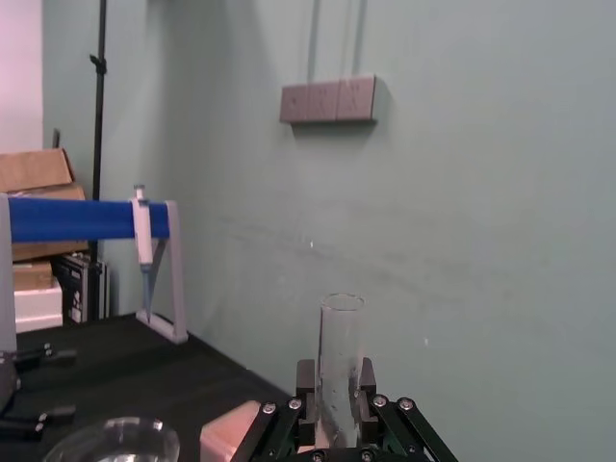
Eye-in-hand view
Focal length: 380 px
Pixel [324, 89] is how far from the camera in inches?
Looks like 33.4 in.
Tell me whether pixel [597, 352] is closer to the camera than pixel [64, 103]. Write 1 for yes and 0 for no.
1
How far does pixel [64, 103] sit from pixel [563, 192] in inches?
I get 90.8 in.
Between pixel [382, 59] and pixel [242, 299], how far is it in inches?
About 29.2 in, straight-line.
From where this photo was taken, how far away is pixel [563, 192] in inches?
Pixel [563, 192] sits about 23.5 in away.
Give me the range from the camera to pixel [242, 299]. Report lengths in inches.
44.3 in from the camera.
Please determine whether pixel [382, 59] is closer to the camera than pixel [471, 104]. Write 1 for yes and 0 for no.
0
